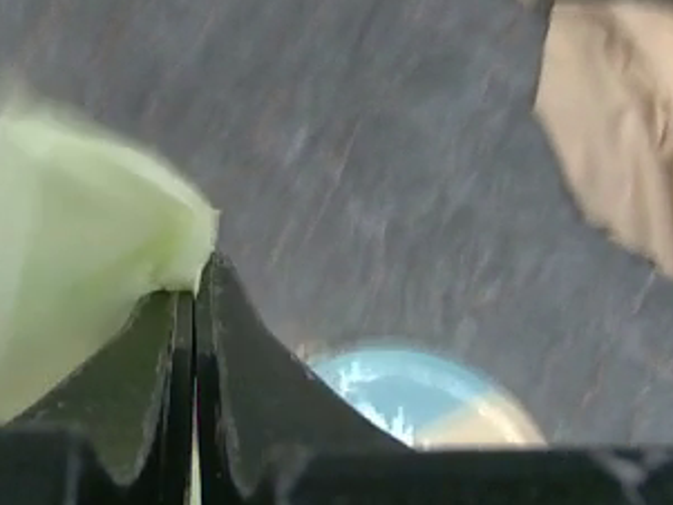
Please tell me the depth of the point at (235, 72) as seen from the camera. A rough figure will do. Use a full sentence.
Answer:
From the viewpoint of this photo, the point at (235, 72) is 55 centimetres away.
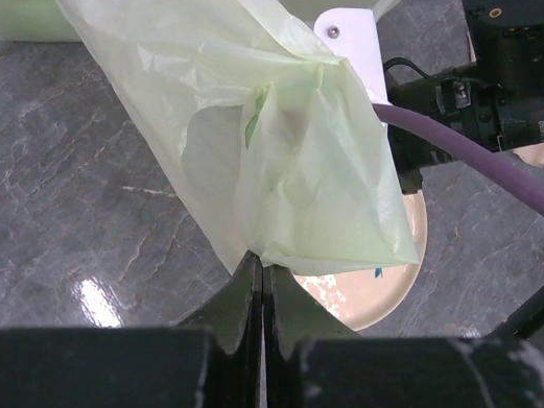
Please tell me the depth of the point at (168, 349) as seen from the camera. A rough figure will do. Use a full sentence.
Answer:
From the viewpoint of this photo, the point at (168, 349) is 3 centimetres away.
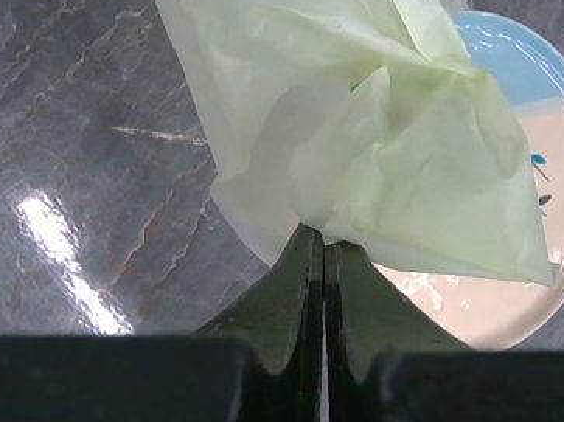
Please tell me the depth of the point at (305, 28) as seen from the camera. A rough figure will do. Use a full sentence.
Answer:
From the viewpoint of this photo, the point at (305, 28) is 14 centimetres away.
